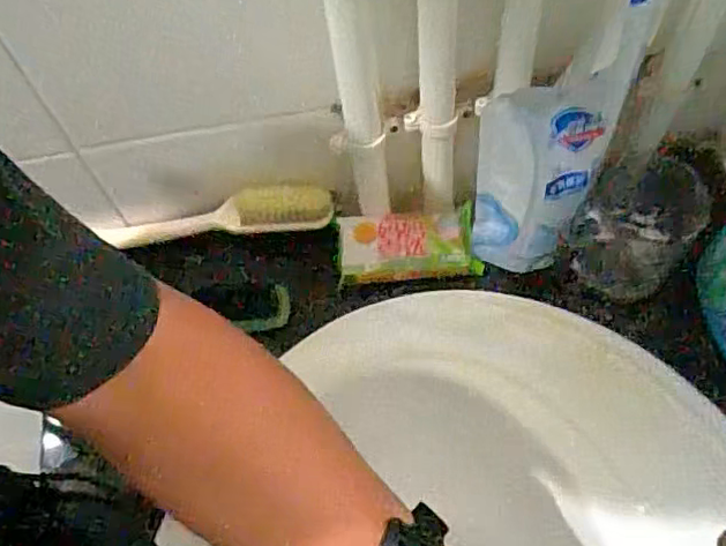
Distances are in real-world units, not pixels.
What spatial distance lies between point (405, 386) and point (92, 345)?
10.02 inches

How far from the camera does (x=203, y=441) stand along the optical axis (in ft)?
1.027

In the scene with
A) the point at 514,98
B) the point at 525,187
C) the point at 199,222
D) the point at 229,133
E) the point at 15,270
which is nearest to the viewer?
the point at 15,270

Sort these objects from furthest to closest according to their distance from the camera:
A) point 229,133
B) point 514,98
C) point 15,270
point 229,133
point 514,98
point 15,270

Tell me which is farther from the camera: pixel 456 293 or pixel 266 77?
pixel 456 293

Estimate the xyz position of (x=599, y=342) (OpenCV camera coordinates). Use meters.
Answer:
(0.176, 0.051, 0.495)

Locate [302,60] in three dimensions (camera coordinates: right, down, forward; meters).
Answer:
(-0.040, -0.145, 0.462)

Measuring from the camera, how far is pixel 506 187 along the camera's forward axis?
1.513ft

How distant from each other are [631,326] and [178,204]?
1.211ft

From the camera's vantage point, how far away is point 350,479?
0.329 m

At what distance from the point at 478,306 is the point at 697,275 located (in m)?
0.160

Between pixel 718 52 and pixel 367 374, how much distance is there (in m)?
0.356

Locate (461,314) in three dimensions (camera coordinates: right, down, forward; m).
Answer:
(0.076, 0.032, 0.517)

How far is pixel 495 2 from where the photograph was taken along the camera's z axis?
42.3 cm

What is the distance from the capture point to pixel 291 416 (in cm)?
31.9

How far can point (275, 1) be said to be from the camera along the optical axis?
41.9cm

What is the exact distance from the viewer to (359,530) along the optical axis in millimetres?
327

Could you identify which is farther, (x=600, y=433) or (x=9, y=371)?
(x=600, y=433)

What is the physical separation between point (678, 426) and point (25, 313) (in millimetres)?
412

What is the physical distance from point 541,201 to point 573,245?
5.7 cm

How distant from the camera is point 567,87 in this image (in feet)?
1.328

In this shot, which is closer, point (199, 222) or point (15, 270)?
point (15, 270)

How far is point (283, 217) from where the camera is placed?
56.5 centimetres
